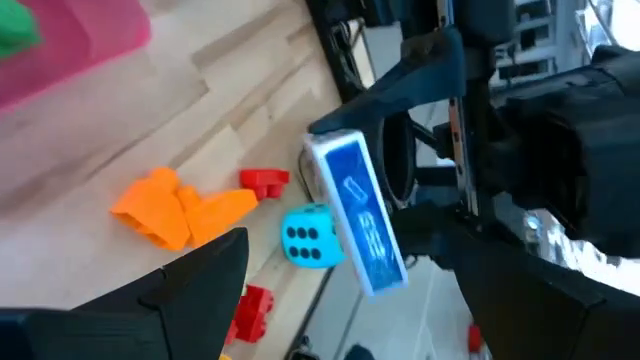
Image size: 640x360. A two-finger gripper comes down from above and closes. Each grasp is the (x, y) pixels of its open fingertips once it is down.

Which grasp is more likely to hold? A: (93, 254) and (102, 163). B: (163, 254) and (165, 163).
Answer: B

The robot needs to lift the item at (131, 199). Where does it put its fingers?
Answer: [[185, 174], [186, 258]]

